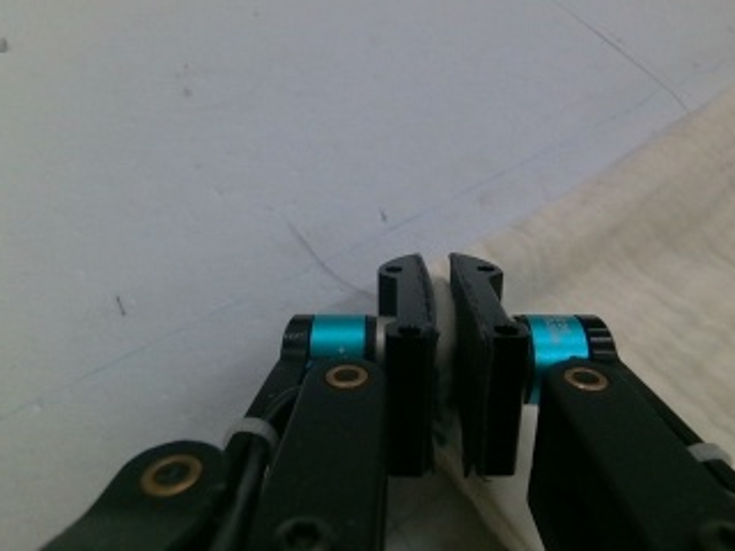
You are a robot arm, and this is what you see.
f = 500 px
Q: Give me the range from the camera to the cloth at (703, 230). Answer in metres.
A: In camera coordinates, the cloth at (703, 230) has a depth of 0.139 m.
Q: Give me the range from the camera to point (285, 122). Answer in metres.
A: In camera coordinates, point (285, 122) has a depth of 0.147 m.
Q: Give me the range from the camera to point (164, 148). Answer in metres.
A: In camera coordinates, point (164, 148) has a depth of 0.137 m.
